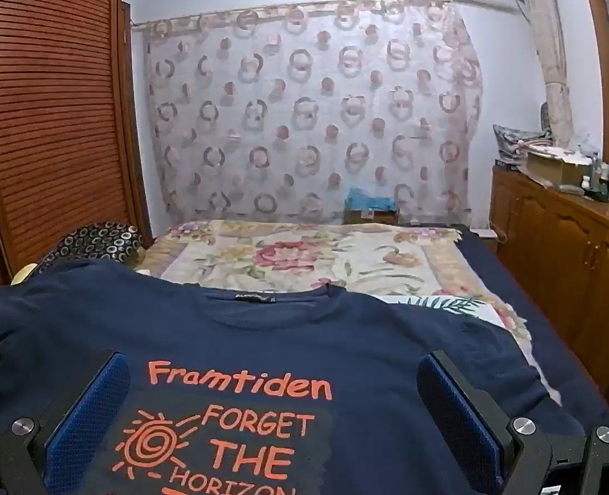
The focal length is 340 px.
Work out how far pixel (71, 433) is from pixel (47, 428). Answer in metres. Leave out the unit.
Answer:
0.007
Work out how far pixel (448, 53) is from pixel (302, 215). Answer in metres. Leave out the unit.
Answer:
1.428
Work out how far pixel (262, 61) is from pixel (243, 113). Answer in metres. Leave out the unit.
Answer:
0.360
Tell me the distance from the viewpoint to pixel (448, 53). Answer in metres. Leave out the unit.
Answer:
1.742
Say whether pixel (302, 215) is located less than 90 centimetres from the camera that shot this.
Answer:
no
